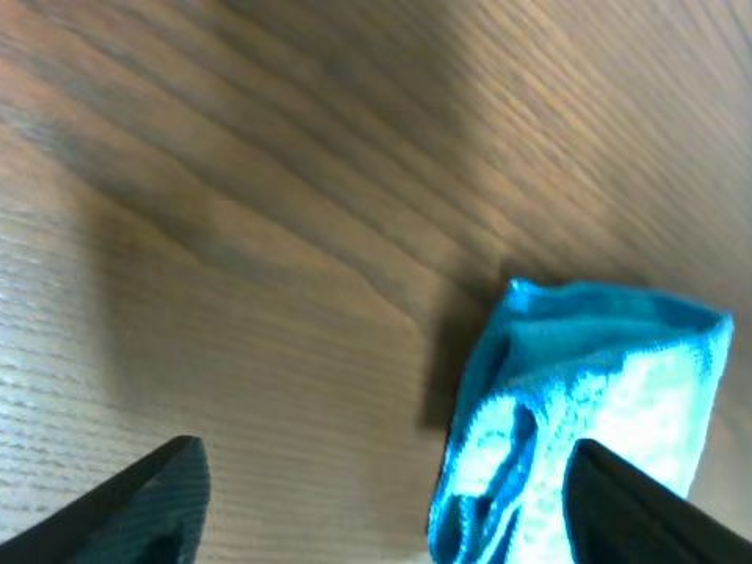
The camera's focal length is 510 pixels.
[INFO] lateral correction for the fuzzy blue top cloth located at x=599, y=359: right
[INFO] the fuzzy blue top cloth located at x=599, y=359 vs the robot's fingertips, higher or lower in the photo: higher
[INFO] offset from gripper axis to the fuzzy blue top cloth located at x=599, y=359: right 0.07 m, then down 0.03 m
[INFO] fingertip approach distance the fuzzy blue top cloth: 0.07 m
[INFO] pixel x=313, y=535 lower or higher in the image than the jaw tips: lower
